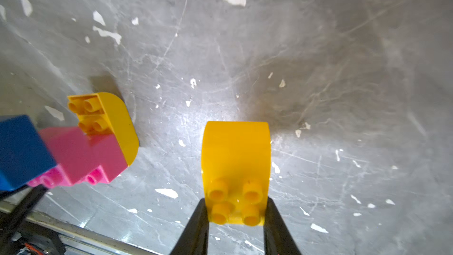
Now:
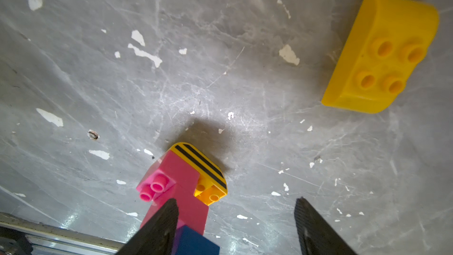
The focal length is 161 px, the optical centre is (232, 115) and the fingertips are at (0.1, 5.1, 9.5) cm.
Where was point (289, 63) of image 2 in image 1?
[236, 5]
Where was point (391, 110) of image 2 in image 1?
[383, 37]
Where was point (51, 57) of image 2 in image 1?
[45, 54]
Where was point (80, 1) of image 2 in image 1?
out of view
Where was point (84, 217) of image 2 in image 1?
[96, 215]
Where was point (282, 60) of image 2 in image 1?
[227, 4]
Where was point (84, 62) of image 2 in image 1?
[66, 54]
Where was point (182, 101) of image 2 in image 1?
[146, 76]
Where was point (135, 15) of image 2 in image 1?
out of view
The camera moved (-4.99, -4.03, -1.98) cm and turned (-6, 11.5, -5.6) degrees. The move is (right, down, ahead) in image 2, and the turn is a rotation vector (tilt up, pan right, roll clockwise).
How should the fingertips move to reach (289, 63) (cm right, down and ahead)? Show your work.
Match in image 1: (236, 5)
Lens distortion: small
Without the rotation = (236, 5) rotated by (6, -11.5, 5.6) degrees = (215, -24)
Shift in y = -24 - 63 = -87 px
Pixels from centre = -24 - 115 = -139 px
Depth = (focal length * move down - pixels from centre * move ahead) / shift = (161 * (-4.03) - (-139) * (-1.98)) / (-87) = (-648.83 - 275.22) / (-87) = -924.05 / (-87) = 10.6 cm
Right of the camera: about 3.7 cm
Down from the camera: about -3.2 cm
Offset = (right, down, depth) - fingertips = (3.7, -3.2, 10.6) - (0.1, 5.1, 9.5) = (3.6, -8.3, 1.1) cm
Between the fingers? no
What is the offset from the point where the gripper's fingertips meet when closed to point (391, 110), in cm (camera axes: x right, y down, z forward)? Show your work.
Match in image 1: (383, 37)
Lens distortion: small
Without the rotation = (383, 37) rotated by (6, -11.5, 5.6) degrees = (343, 41)
Shift in y = 41 - 110 = -69 px
Pixels from centre = 41 - 115 = -74 px
Depth = (focal length * move down - pixels from centre * move ahead) / shift = (161 * (-4.03) - (-74) * (-1.98)) / (-69) = (-648.83 - 146.52) / (-69) = -795.35 / (-69) = 11.5 cm
Right of the camera = (x - centre x) * depth / focal length = (391 - 232) * 11.5 / 161 = 11.4 cm
Down from the camera = (y - centre y) * depth / focal length = (110 - 115) * 11.5 / 161 = -0.4 cm
Offset = (right, down, depth) - fingertips = (11.4, -0.4, 11.5) - (0.1, 5.1, 9.5) = (11.3, -5.5, 2.0) cm
Between the fingers? no
